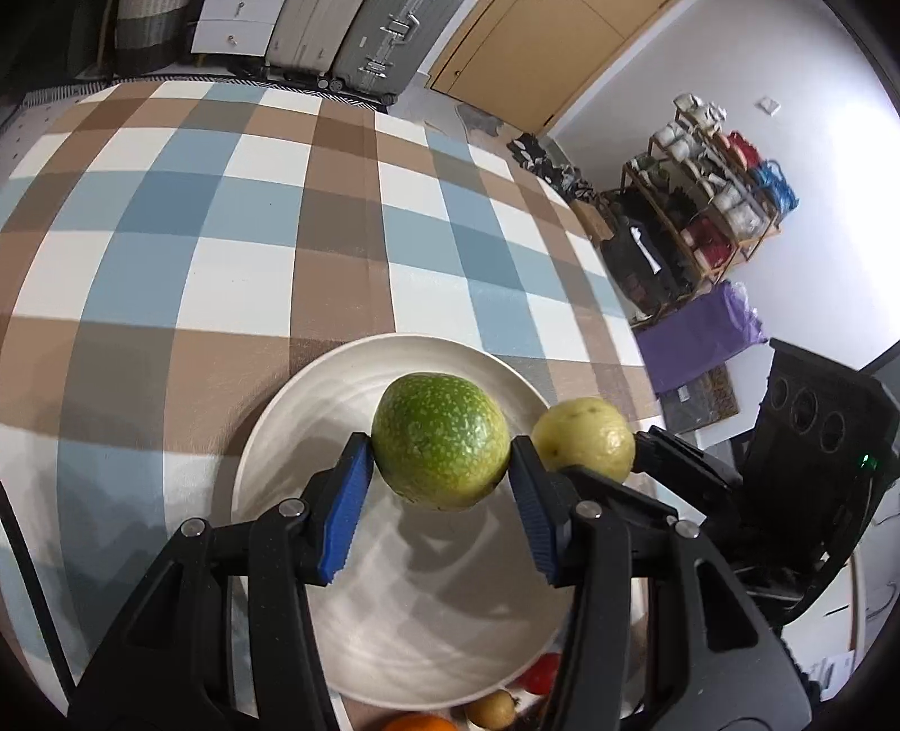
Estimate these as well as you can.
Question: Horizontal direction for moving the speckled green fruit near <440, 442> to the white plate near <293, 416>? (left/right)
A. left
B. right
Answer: A.

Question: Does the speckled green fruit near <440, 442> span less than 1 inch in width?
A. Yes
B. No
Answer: B.

